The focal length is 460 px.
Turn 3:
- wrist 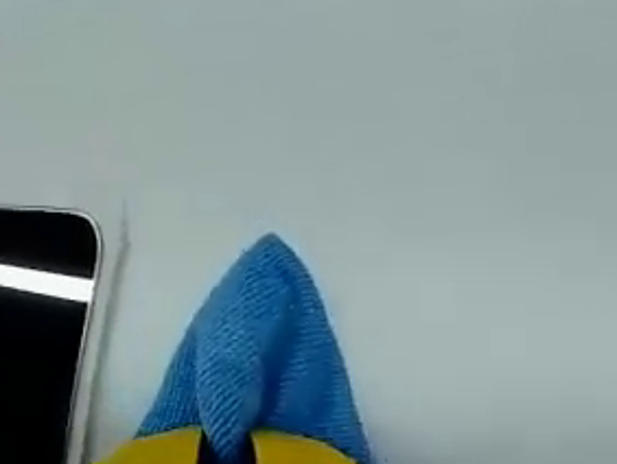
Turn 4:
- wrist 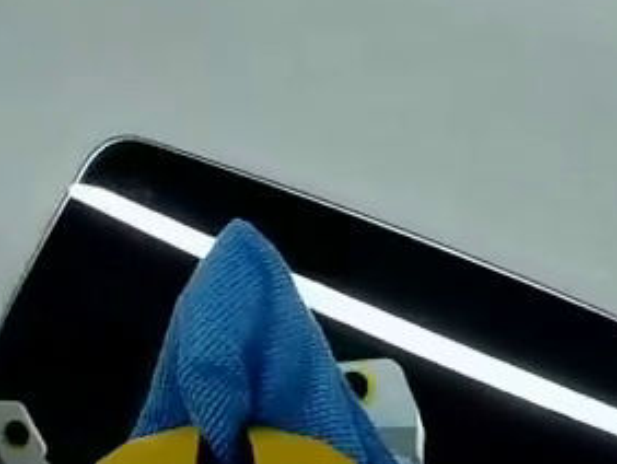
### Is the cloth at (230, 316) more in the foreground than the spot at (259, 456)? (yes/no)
no

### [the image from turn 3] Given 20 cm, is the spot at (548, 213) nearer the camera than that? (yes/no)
yes

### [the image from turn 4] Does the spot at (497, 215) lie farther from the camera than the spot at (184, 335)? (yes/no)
yes

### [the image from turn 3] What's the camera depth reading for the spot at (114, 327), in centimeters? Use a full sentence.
The image puts the spot at (114, 327) at a depth of 13.9 cm.

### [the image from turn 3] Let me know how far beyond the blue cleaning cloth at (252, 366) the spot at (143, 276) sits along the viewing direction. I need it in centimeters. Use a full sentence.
Compared with the blue cleaning cloth at (252, 366), the spot at (143, 276) is farther from the lens by 4.0 cm.

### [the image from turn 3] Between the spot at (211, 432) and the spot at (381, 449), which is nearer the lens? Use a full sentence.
Between the spot at (381, 449) and the spot at (211, 432), the one that comes first in depth is the spot at (211, 432).

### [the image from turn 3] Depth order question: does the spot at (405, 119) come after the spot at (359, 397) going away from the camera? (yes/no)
yes

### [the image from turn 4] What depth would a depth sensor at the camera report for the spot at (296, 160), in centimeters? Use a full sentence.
The camera sees the spot at (296, 160) at a depth of 16.2 cm.

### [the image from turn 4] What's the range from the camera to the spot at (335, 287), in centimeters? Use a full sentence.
Measured from the camera, the spot at (335, 287) is 14.2 cm away.

